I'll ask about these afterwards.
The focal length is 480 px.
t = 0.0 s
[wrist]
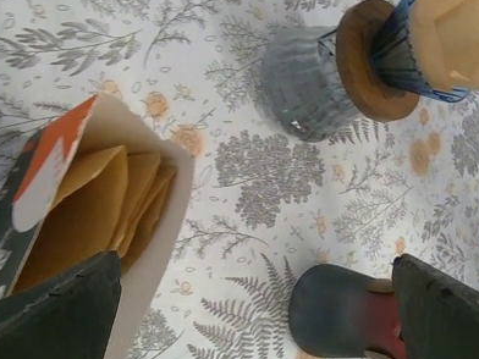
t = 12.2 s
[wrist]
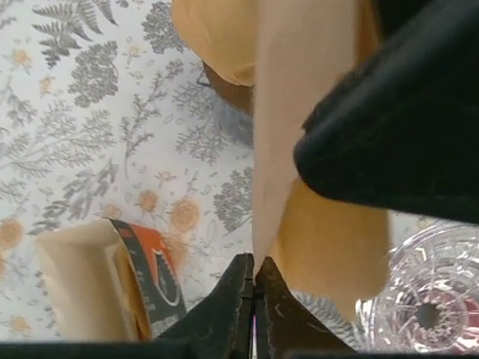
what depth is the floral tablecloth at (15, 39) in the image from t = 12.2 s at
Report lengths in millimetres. 515 millimetres
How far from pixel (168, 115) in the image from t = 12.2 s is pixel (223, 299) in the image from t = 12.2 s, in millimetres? 393 millimetres
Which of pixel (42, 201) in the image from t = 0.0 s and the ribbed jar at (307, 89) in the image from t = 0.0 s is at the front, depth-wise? pixel (42, 201) in the image from t = 0.0 s
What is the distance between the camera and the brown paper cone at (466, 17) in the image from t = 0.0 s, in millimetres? 364 millimetres
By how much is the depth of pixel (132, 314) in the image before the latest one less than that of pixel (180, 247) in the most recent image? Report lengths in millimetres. 226 millimetres
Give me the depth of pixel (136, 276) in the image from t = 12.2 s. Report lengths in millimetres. 325 millimetres
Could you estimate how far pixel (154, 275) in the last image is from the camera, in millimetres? 365 millimetres
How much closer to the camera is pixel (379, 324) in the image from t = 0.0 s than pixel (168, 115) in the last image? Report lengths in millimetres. 117 millimetres
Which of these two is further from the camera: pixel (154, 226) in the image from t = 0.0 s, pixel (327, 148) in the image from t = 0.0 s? pixel (327, 148) in the image from t = 0.0 s
